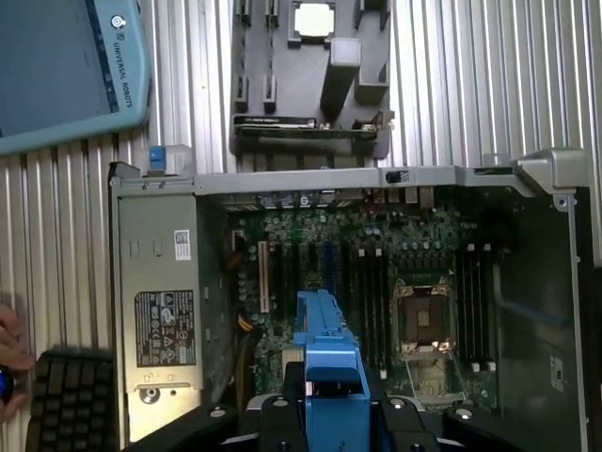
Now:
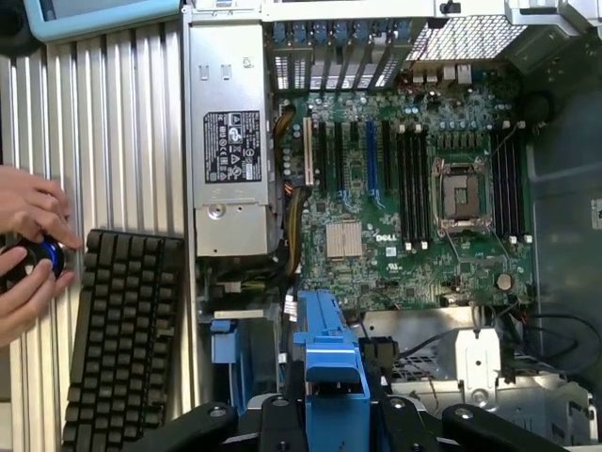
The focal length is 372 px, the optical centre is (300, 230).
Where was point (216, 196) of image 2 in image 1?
[149, 380]
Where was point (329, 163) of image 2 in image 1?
[287, 285]
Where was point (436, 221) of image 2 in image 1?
[397, 345]
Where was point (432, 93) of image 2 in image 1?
[394, 213]
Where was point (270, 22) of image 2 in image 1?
[203, 195]
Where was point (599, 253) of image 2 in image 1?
[557, 413]
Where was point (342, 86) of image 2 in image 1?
[300, 205]
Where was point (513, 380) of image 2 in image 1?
out of view
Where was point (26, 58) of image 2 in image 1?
out of view
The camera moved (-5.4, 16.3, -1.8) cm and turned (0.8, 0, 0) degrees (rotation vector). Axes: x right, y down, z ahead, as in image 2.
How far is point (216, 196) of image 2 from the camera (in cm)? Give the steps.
Same point in image 1: (149, 380)
Lens distortion: small
Without the rotation = (149, 380) rotated by (-0.8, 0, 0) degrees = (148, 386)
Disparity in y = 386 − 196 = 190 px
Pixels from centre = 386 − 230 = 156 px
Depth = (focal length × move down − pixels from centre × move ahead) ÷ disparity = (372 × 16.3 − 156 × (-1.8)) ÷ 190 = (6063.6 − (-280.8)) ÷ 190 = 6344.4 ÷ 190 = 33.4 cm
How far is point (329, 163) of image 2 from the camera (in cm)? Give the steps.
Same point in image 1: (287, 285)
Lens distortion: small
Without the rotation = (287, 285) rotated by (-0.8, 0, 0) degrees = (287, 290)
Disparity in y = 290 − 163 = 127 px
Pixels from centre = 290 − 230 = 60 px
Depth = (focal length × move down − pixels from centre × move ahead) ÷ disparity = (372 × 16.3 − 60 × (-1.8)) ÷ 127 = (6063.6 − (-108)) ÷ 127 = 6171.6 ÷ 127 = 48.6 cm
